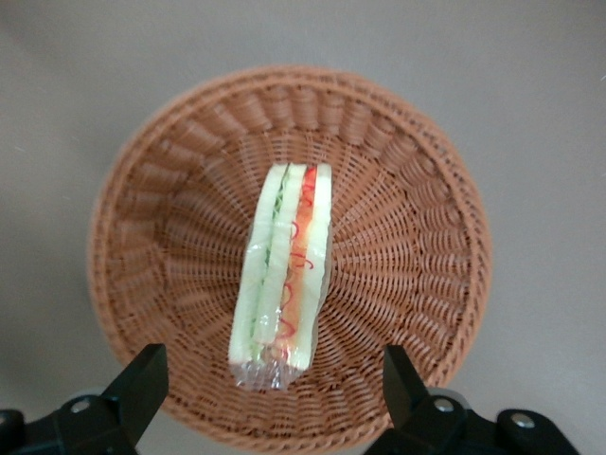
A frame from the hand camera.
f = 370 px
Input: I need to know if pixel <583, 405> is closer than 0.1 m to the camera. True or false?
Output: false
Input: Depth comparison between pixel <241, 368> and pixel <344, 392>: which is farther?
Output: pixel <344, 392>
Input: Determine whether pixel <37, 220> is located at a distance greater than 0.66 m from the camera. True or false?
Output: false
